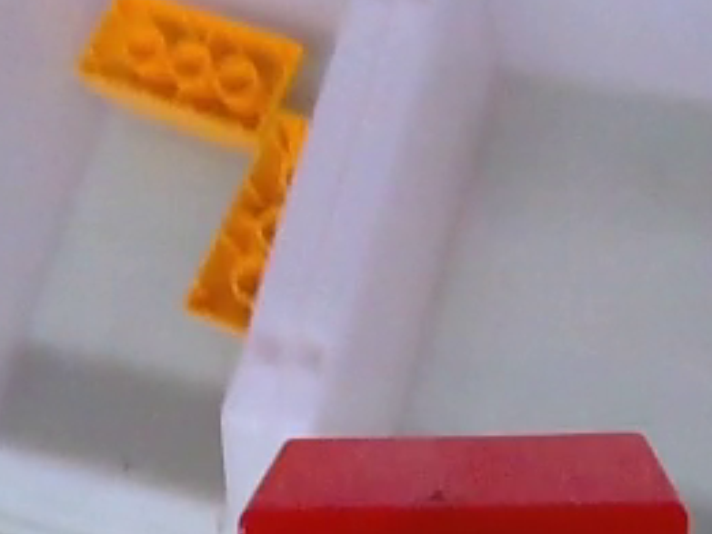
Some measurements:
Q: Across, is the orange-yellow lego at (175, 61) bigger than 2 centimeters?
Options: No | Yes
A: Yes
